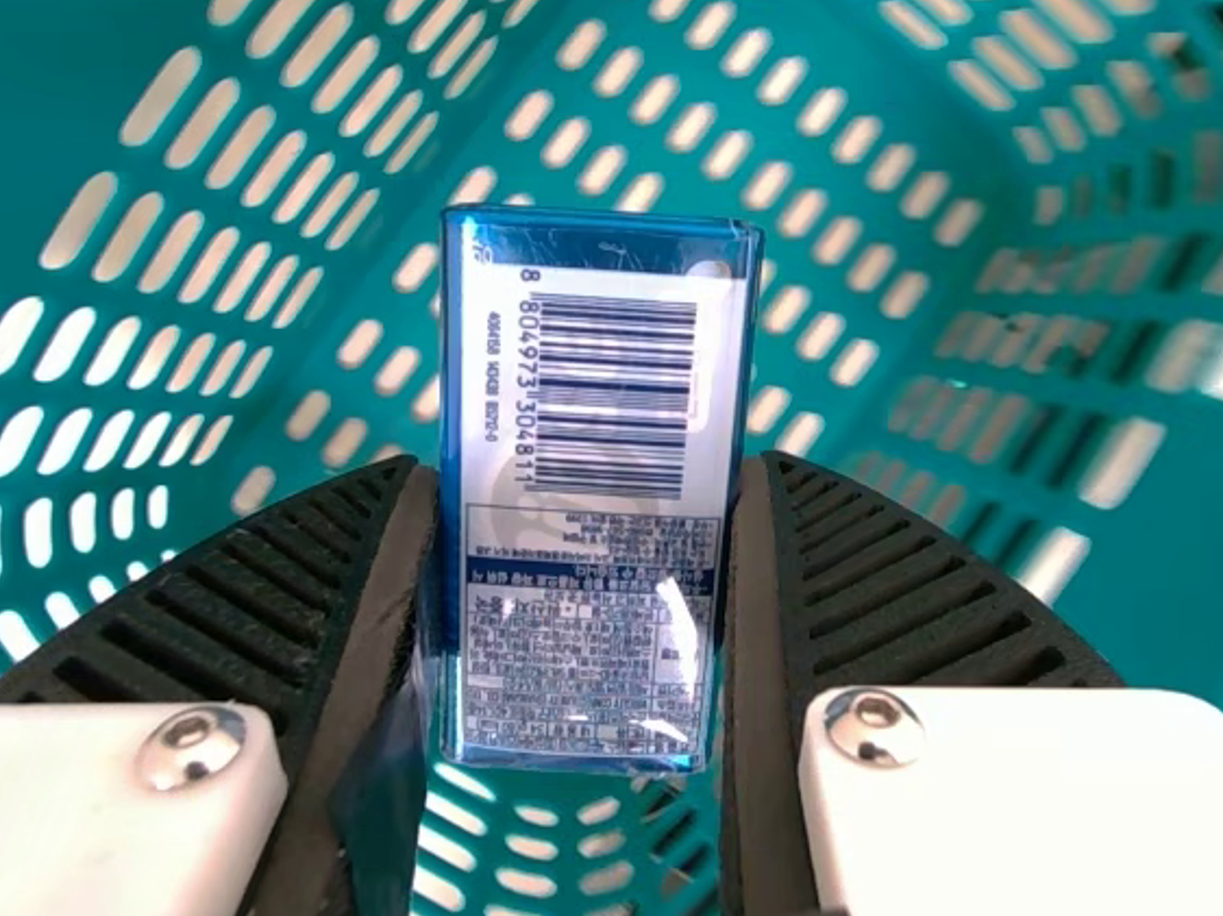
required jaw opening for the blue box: 40 mm
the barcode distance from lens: 111 mm
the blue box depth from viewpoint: 106 mm
